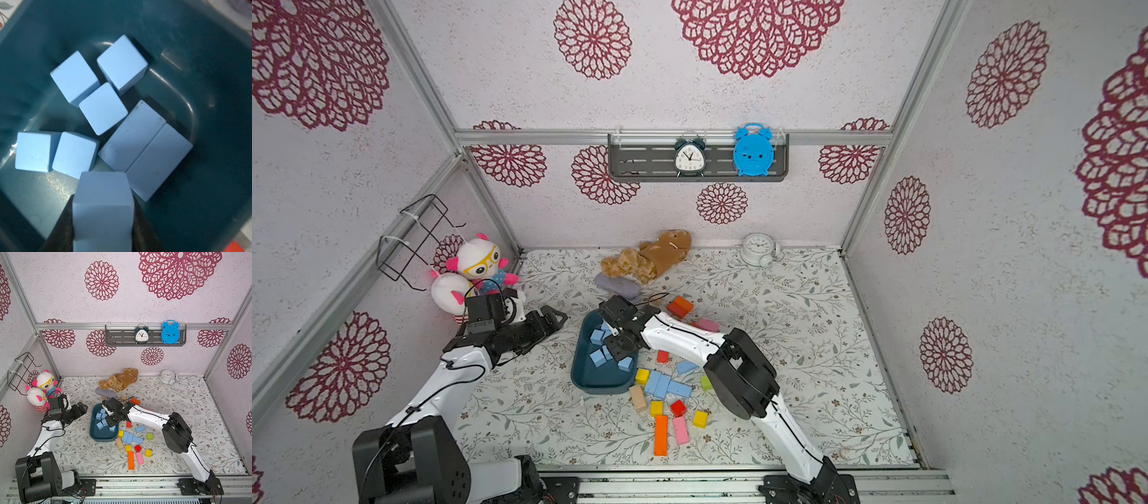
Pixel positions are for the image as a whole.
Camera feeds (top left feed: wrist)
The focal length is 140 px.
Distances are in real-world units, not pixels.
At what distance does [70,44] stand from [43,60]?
28 millimetres

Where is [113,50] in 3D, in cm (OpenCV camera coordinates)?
(-1.0, -5.6, 11.0)

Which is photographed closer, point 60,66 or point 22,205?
point 60,66

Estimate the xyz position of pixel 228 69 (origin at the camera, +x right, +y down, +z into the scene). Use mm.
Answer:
(62, -33, 99)

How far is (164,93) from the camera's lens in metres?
0.141

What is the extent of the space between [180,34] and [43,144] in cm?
12.4

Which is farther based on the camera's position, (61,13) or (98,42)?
(98,42)

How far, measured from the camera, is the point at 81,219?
67 mm

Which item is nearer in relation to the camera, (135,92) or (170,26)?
(170,26)

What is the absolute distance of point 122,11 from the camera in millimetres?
106

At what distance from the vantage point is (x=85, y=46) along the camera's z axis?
134 mm

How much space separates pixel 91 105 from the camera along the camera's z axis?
0.356 feet

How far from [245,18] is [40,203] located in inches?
10.25

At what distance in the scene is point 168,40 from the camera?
0.352ft

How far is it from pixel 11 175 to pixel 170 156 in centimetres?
15.7

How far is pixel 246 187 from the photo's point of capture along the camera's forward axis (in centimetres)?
8.7

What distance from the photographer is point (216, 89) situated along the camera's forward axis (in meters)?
0.118
